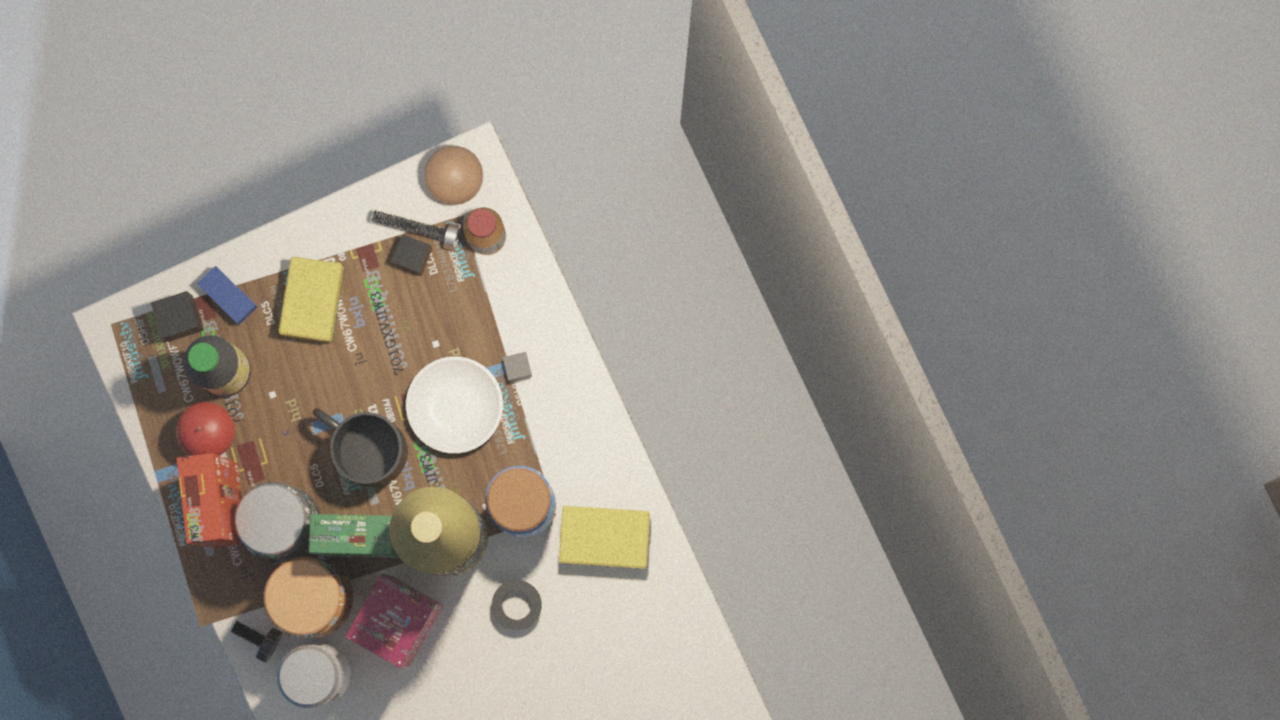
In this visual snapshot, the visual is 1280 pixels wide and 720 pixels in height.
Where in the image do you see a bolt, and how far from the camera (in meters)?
[420, 228], 2.910 meters

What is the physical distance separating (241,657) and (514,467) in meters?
0.385

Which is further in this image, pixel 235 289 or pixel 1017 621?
pixel 235 289

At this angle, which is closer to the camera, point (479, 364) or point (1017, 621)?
point (1017, 621)

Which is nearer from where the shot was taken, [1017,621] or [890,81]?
[1017,621]

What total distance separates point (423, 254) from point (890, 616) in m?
0.970

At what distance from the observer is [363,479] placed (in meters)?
2.899

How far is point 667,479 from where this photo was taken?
353.7 centimetres

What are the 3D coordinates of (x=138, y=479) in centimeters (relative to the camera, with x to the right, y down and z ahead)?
(-67.9, 16.2, 353.5)

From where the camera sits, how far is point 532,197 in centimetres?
357.4

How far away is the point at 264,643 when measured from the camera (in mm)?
2848

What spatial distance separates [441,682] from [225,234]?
933 mm

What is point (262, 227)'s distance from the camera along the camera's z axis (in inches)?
115.39

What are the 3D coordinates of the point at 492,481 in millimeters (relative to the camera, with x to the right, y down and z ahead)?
(-158, 130, 2788)

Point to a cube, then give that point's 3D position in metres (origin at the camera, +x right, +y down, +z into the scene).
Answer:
[517,366], at (-0.136, 0.007, 2.889)

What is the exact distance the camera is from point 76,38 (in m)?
3.594

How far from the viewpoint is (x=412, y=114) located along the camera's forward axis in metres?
3.585

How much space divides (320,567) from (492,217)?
0.420 meters

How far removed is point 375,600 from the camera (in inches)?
108.85
